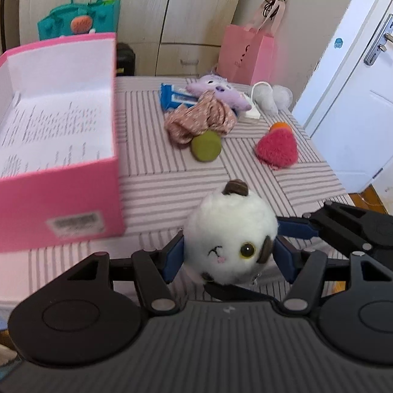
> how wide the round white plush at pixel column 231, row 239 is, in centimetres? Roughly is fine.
The round white plush at pixel column 231, row 239 is roughly 7 cm across.
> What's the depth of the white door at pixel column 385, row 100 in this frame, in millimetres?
The white door at pixel column 385, row 100 has a depth from the camera of 734 mm.
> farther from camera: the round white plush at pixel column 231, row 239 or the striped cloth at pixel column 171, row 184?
Of the round white plush at pixel column 231, row 239 and the striped cloth at pixel column 171, row 184, the camera is farther from the striped cloth.
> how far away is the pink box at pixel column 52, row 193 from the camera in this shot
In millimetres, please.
The pink box at pixel column 52, row 193 sits 118 mm from the camera.
